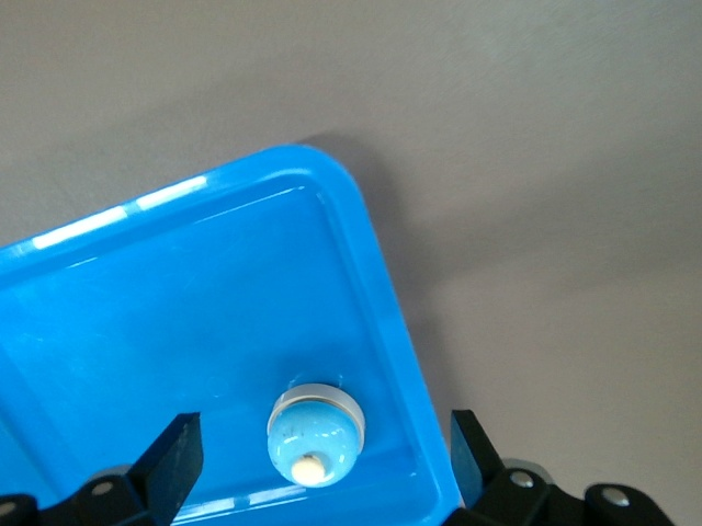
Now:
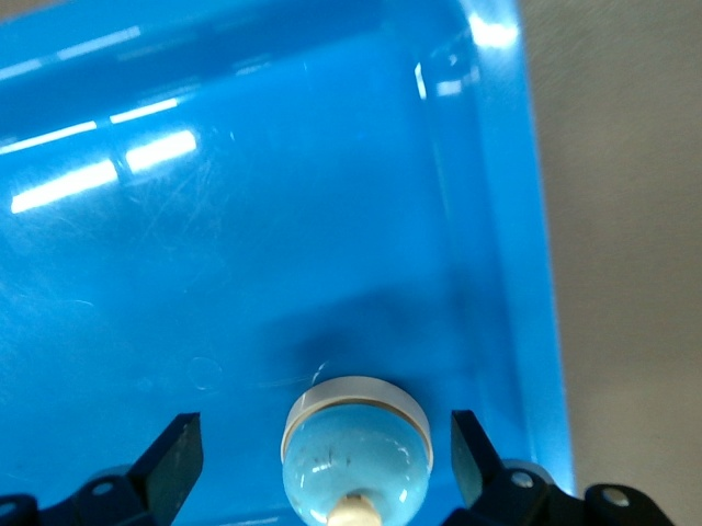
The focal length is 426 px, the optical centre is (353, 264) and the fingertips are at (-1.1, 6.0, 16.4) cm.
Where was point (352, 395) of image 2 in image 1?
[309, 395]
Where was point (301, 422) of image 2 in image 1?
[278, 412]
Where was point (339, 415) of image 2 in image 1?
[300, 408]
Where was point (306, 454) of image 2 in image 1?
[279, 432]
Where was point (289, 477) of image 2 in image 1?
[270, 447]
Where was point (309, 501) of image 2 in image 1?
[283, 461]
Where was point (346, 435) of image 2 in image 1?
[304, 420]
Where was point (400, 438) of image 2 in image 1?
[338, 421]
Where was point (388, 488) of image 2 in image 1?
[330, 451]
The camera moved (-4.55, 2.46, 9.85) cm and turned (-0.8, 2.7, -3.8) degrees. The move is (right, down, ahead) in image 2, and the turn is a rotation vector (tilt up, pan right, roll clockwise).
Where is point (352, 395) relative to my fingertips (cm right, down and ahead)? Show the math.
In image 1: (309, 395)
Lens distortion: small
With the camera's turn undone = (309, 395) rotated by (0.8, -2.7, 3.8) degrees = (280, 385)
Shift in x = 280 - 352 = -72 px
Pixels from centre = 280 - 353 = -73 px
Depth = (focal length * move right - pixels from centre * move ahead) / shift = (426 * (-4.55) - (-73) * 9.85) / (-72) = (-1938.3 - (-719.05)) / (-72) = -1219.25 / (-72) = 16.9 cm
Right of the camera = (x - centre x) * depth / focal length = (352 - 353) * 16.9 / 426 = 0.0 cm
Down from the camera = (y - centre y) * depth / focal length = (395 - 264) * 16.9 / 426 = 5.2 cm
Offset = (right, down, depth) - fingertips = (0.0, 5.2, 16.9) - (-1.1, 6.0, 16.4) = (1.1, -0.8, 0.5) cm
Between the fingers? maybe
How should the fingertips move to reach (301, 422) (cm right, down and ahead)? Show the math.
In image 1: (278, 412)
Lens distortion: small
With the camera's turn undone = (278, 412) rotated by (0.8, -2.7, 3.8) degrees = (248, 401)
Shift in x = 248 - 301 = -53 px
Pixels from centre = 248 - 353 = -105 px
Depth = (focal length * move right - pixels from centre * move ahead) / shift = (426 * (-4.55) - (-105) * 9.85) / (-53) = (-1938.3 - (-1034.25)) / (-53) = -904.05 / (-53) = 17.1 cm
Right of the camera = (x - centre x) * depth / focal length = (301 - 353) * 17.1 / 426 = -2.1 cm
Down from the camera = (y - centre y) * depth / focal length = (422 - 264) * 17.1 / 426 = 6.3 cm
Offset = (right, down, depth) - fingertips = (-2.1, 6.3, 17.1) - (-1.1, 6.0, 16.4) = (-1.0, 0.3, 0.7) cm
Between the fingers? maybe
